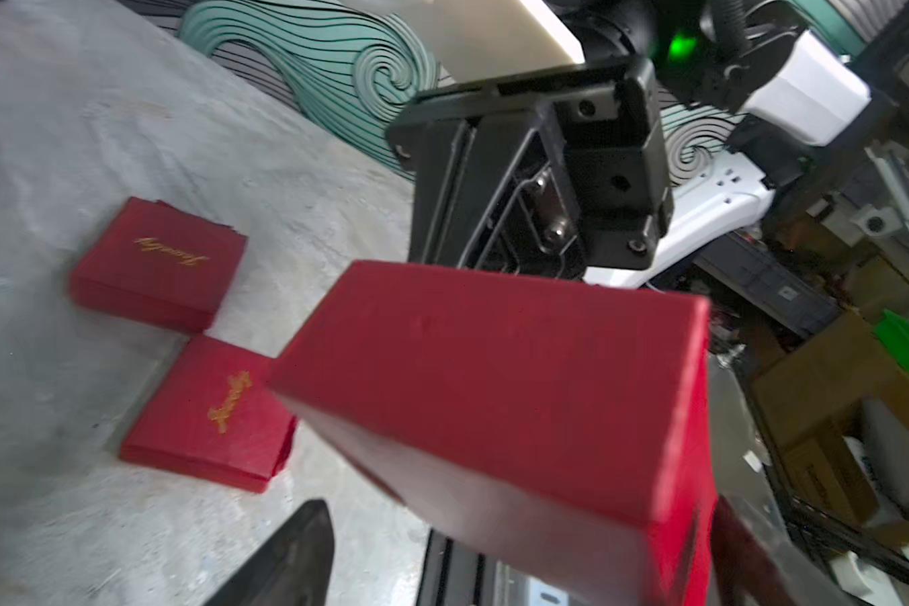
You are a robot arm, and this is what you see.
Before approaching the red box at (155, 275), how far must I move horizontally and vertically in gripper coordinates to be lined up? 261 mm to the left, then 70 mm down
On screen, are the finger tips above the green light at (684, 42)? no
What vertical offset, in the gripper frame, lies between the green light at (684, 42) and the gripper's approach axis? 73 mm up
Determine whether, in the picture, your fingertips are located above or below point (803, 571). above
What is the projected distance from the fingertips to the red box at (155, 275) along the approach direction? 220 mm
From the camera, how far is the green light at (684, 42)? 243 mm
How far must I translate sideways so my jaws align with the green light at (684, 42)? 88 mm to the right
